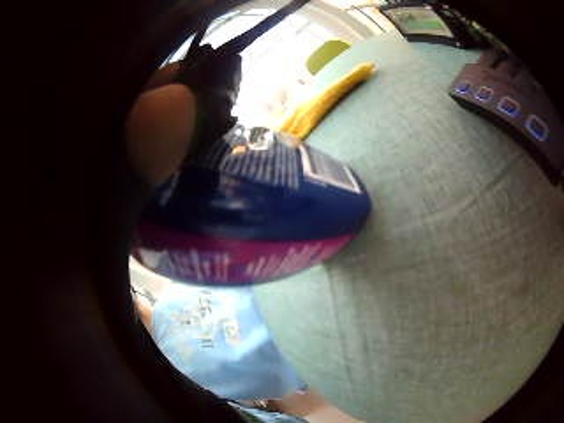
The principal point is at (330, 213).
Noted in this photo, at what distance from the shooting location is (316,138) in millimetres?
198

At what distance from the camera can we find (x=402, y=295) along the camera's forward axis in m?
0.072

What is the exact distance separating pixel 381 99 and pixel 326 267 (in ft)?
0.601

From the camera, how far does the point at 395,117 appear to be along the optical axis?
10.3 cm

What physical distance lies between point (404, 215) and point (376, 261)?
0.036m

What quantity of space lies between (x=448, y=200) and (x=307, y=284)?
0.478 feet

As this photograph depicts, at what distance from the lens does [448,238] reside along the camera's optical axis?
62 mm

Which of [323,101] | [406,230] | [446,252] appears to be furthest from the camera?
[323,101]

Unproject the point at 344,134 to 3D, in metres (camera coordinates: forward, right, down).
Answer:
(0.150, 0.016, -0.090)

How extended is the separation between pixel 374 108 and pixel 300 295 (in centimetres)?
22.3

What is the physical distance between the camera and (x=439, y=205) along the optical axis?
0.070 m

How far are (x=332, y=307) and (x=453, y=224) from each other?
0.112 m

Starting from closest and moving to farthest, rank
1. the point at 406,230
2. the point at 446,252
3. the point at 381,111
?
the point at 446,252 < the point at 406,230 < the point at 381,111

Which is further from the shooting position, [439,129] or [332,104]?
[332,104]

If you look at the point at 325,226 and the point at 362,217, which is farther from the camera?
the point at 362,217

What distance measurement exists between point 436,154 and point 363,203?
6.2 centimetres

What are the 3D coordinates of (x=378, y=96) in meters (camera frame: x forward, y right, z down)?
(0.123, 0.054, -0.134)

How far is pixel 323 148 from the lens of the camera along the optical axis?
0.175m

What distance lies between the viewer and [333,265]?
0.121 meters

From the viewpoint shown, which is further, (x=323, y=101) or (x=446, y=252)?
(x=323, y=101)

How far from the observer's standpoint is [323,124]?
0.639 ft

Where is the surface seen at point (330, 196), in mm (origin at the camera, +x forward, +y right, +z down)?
(75, 0, -9)

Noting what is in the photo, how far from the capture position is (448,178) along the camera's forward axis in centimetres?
6.7
